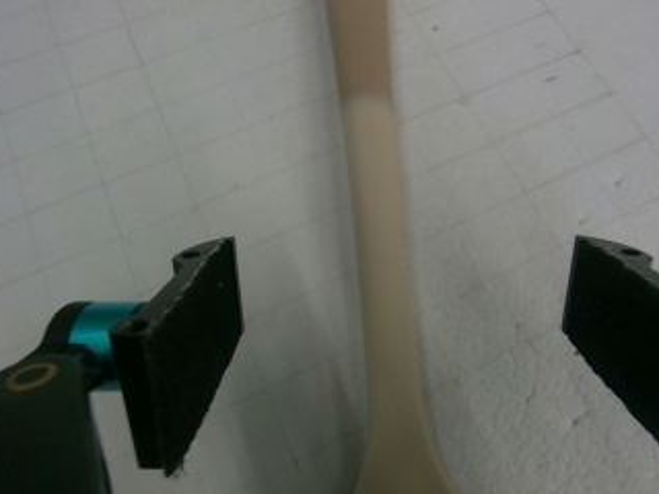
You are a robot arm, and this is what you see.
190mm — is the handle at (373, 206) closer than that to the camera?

Yes

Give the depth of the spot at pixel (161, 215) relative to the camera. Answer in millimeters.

Roughly 139mm

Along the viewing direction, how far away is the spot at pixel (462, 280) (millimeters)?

Roughly 129mm

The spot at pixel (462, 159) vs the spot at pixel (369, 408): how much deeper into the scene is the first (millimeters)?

Roughly 27mm

